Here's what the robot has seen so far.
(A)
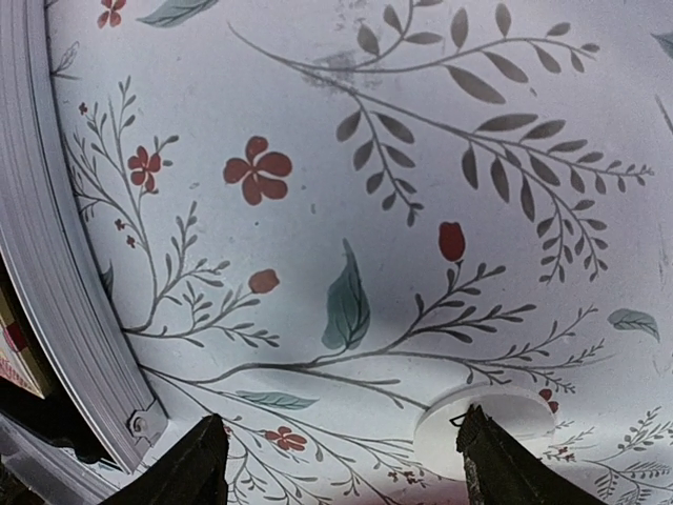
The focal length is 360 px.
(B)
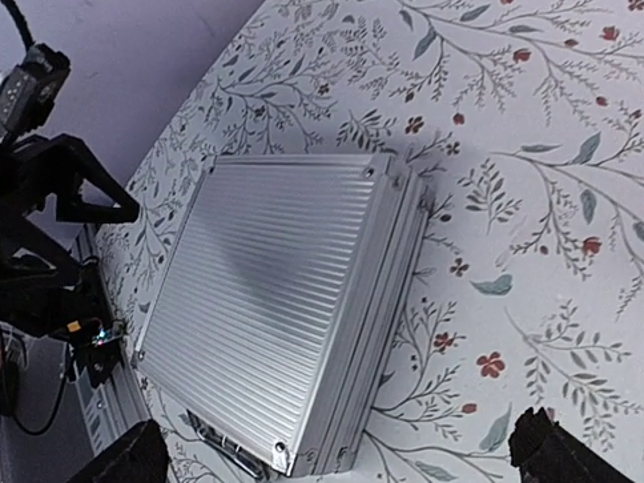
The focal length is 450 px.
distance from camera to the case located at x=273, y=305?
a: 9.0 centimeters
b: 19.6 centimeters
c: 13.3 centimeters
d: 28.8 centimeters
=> d
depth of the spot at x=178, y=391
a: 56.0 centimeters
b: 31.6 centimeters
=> b
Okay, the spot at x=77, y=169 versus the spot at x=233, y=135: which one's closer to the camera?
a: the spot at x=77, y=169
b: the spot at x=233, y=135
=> a
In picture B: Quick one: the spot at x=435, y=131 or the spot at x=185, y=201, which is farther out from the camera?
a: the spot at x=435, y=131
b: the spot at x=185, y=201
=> b
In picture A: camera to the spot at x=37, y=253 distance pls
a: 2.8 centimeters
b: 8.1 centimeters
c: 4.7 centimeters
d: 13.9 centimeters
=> b
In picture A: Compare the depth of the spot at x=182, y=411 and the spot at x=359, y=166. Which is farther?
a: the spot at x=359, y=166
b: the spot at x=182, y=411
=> b
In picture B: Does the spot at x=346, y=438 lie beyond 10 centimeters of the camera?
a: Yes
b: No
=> a
